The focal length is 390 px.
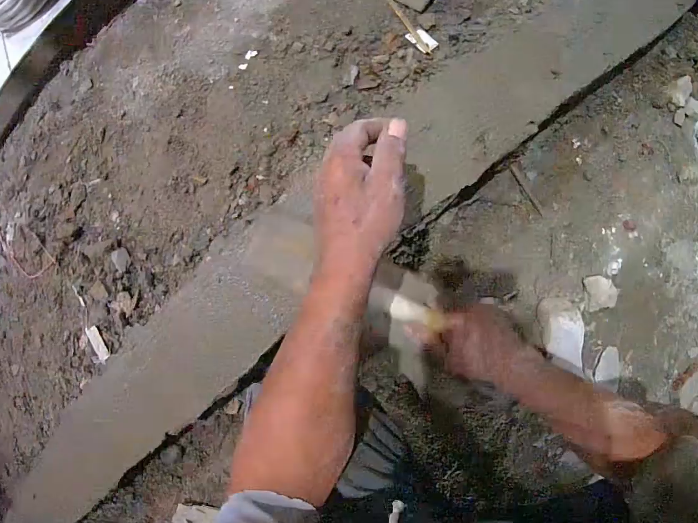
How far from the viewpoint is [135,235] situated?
1.930 feet

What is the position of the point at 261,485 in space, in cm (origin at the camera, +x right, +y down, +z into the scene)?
(-7.6, 17.4, 26.1)

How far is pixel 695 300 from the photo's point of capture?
62.0cm

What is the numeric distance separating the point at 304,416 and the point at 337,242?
13.0 centimetres

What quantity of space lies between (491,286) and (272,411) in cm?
46.8

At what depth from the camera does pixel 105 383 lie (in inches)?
23.47

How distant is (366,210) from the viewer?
264 millimetres

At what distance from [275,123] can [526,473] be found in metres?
0.567

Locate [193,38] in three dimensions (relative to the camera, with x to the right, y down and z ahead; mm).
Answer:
(-290, -383, 553)

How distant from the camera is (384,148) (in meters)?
0.282

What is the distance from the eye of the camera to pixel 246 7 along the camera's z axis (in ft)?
1.792

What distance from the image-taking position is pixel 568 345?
59.2 cm

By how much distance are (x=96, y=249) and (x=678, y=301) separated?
1186 mm

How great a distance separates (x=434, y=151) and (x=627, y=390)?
0.665 meters

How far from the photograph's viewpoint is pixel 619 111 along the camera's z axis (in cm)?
56.8

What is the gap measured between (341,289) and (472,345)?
174 millimetres

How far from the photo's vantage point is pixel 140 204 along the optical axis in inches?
23.09

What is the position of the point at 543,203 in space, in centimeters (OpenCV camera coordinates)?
(32.9, -10.0, 59.1)
